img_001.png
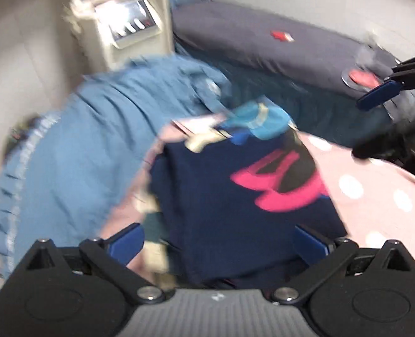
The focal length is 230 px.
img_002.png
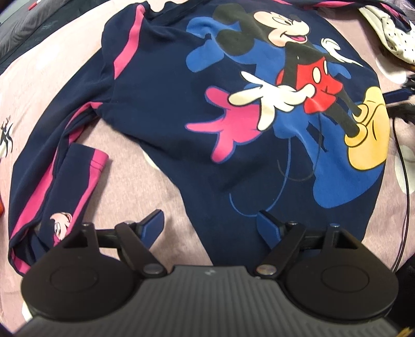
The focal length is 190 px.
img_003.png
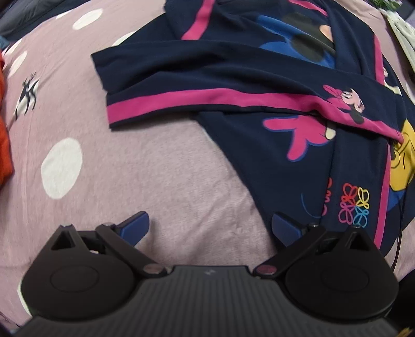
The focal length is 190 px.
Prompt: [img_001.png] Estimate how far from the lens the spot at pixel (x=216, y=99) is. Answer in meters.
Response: about 0.663 meters

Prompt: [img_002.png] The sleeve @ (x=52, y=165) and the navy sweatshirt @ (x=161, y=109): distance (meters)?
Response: about 0.150 meters

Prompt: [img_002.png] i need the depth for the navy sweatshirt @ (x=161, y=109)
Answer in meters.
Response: about 0.193 meters

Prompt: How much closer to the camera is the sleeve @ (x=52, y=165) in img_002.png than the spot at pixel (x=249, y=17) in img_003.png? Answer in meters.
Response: 0.048 meters

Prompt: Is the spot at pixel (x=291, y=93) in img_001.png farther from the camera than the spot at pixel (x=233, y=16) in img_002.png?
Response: yes

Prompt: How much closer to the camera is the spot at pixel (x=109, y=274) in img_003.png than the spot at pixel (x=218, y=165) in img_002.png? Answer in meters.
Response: 0.125 meters

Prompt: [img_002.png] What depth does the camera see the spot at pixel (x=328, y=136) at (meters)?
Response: about 0.176 meters

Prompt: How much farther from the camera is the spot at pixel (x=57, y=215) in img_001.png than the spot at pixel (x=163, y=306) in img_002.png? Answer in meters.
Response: 0.366 meters

